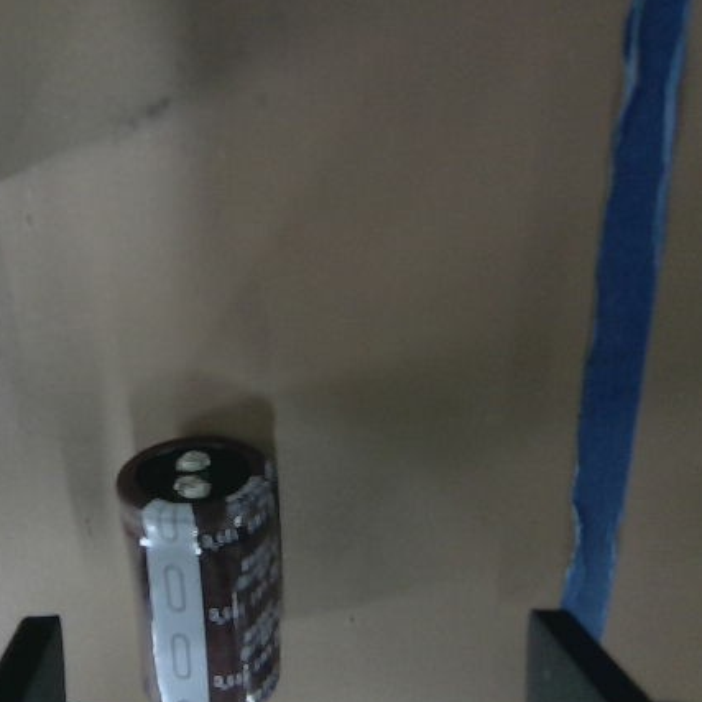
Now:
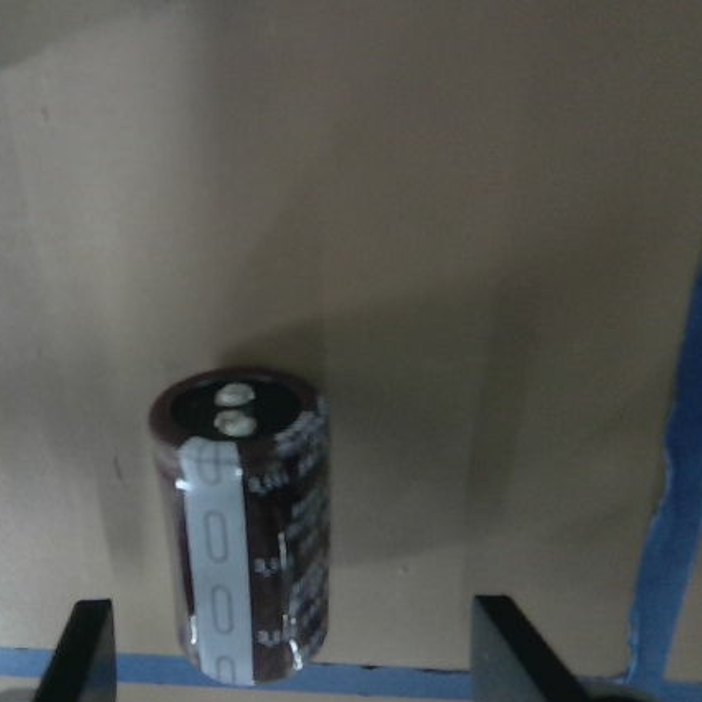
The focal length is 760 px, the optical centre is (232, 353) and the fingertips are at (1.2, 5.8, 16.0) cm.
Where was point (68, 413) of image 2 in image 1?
[44, 478]
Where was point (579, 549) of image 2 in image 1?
[506, 599]
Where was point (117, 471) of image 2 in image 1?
[88, 531]
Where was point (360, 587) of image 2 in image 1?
[312, 638]
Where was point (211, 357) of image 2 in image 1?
[173, 428]
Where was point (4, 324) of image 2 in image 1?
out of view
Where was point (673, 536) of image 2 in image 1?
[586, 585]
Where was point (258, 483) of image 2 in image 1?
[211, 540]
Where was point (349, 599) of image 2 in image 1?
[301, 649]
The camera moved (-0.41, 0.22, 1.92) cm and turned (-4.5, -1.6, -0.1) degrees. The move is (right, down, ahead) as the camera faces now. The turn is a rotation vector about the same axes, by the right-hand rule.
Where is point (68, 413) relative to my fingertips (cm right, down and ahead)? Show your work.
In image 1: (44, 478)
Lens distortion: small
With the camera's turn undone = (44, 478) rotated by (4.5, 1.6, 0.1) degrees = (68, 416)
Parallax in y = 416 - 413 = 3 px, too small to triangulate
Estimated depth ≈ 15.2 cm
Right of the camera = (x - centre x) * depth / focal length = (68 - 232) * 15.2 / 760 = -3.3 cm
Down from the camera = (y - centre y) * depth / focal length = (413 - 353) * 15.2 / 760 = 1.2 cm
Offset = (right, down, depth) - fingertips = (-3.3, 1.2, 15.2) - (1.2, 5.8, 16.0) = (-4.5, -4.6, -0.8) cm
If I closed now, would that point be between the fingertips? no
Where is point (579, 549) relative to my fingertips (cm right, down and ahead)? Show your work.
In image 1: (506, 599)
Lens distortion: small
With the camera's turn undone = (506, 599) rotated by (4.5, 1.6, 0.1) degrees = (524, 537)
Parallax in x = 524 - 579 = -55 px
Pixels from centre = 524 - 232 = 292 px
Depth = (focal length * move right - pixels from centre * move ahead) / parallax = (760 * (-0.41) - 292 * 1.92) / (-55) = (-311.6 - 560.64) / (-55) = -872.24 / (-55) = 15.9 cm
Right of the camera = (x - centre x) * depth / focal length = (579 - 232) * 15.9 / 760 = 7.3 cm
Down from the camera = (y - centre y) * depth / focal length = (549 - 353) * 15.9 / 760 = 4.1 cm
Offset = (right, down, depth) - fingertips = (7.3, 4.1, 15.9) - (1.2, 5.8, 16.0) = (6.1, -1.7, -0.1) cm
If I closed now, would that point be between the fingertips? no
